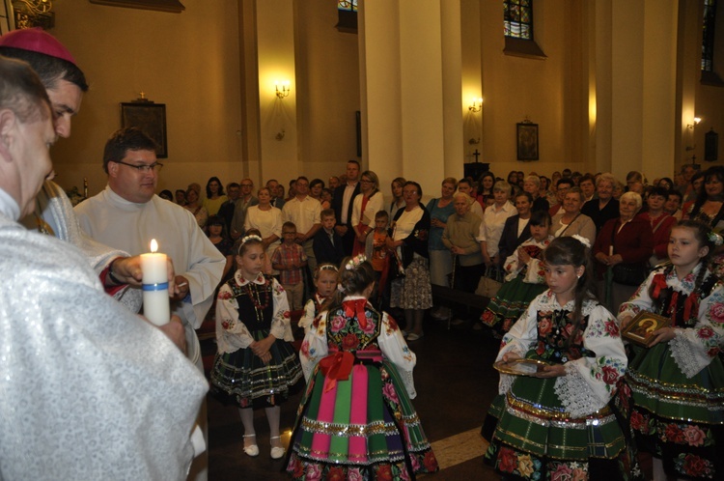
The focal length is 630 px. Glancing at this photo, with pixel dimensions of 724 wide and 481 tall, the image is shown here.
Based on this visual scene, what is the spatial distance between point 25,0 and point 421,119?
6.46m

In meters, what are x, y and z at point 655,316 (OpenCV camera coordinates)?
(1.73, 0.45, 3.71)

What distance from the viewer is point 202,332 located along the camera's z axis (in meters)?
6.87

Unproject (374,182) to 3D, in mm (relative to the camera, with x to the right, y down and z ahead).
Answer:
(160, -774, 8328)

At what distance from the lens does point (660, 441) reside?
371cm

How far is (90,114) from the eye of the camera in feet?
42.4

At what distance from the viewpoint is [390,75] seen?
334 inches

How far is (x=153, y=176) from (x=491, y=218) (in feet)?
17.0

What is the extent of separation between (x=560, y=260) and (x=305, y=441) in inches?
70.5

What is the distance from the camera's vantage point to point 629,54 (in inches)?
372

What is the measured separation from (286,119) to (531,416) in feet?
36.7

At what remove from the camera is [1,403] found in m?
1.04

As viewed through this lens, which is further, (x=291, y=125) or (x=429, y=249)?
(x=291, y=125)

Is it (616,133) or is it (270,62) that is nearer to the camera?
(616,133)

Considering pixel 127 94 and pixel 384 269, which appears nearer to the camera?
pixel 384 269

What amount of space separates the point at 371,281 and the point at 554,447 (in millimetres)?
1464

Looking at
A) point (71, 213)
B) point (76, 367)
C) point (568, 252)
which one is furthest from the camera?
point (568, 252)

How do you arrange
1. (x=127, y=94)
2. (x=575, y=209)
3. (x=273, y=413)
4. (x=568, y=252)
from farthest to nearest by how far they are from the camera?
(x=127, y=94)
(x=575, y=209)
(x=273, y=413)
(x=568, y=252)

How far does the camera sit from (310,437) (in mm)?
3656

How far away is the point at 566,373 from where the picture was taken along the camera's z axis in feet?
10.7

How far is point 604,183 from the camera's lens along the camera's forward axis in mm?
7293

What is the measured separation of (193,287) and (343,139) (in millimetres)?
13151

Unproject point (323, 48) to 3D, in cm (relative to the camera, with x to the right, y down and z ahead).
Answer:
(-94, -473, 1551)
